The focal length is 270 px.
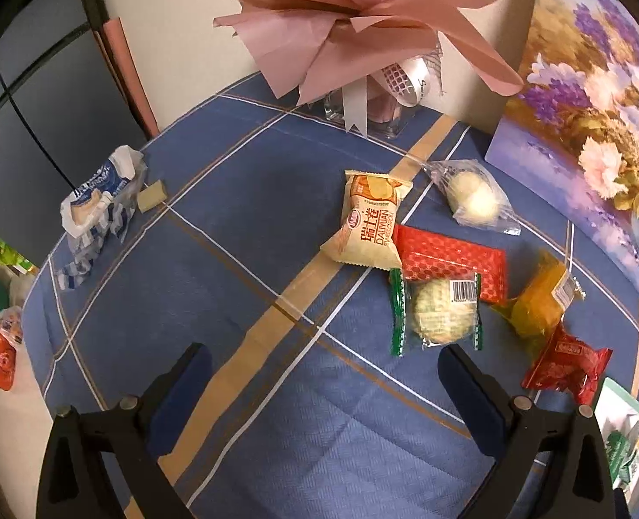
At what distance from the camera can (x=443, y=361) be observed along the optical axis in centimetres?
9.7

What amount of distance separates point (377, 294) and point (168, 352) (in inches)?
7.55

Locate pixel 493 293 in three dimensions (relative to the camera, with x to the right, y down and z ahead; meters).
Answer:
(0.153, 0.029, 0.200)

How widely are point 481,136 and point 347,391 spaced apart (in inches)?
15.47

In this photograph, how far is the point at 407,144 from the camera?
12.23 inches

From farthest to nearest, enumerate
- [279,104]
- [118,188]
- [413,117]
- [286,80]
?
[279,104]
[413,117]
[118,188]
[286,80]

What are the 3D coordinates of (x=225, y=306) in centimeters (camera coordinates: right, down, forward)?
(-8.2, 4.0, 22.0)

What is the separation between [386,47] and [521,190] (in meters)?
0.248

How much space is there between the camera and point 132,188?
28.3cm

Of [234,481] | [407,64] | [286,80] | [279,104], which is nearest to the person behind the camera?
[234,481]

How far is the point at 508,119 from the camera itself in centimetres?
23.4

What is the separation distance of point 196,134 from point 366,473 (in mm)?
480

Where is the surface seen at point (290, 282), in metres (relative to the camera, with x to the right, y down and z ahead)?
(-0.025, 0.019, 0.227)

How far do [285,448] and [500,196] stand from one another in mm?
289

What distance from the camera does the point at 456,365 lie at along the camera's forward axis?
0.087m

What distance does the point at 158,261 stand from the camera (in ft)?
0.816

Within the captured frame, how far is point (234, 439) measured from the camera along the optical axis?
0.164 m

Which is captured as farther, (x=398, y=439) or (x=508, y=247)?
(x=508, y=247)

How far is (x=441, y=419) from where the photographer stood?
16.2 centimetres

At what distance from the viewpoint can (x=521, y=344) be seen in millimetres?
180

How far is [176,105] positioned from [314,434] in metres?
1.141

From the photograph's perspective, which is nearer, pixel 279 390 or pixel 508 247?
pixel 279 390

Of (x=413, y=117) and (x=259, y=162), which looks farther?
(x=413, y=117)
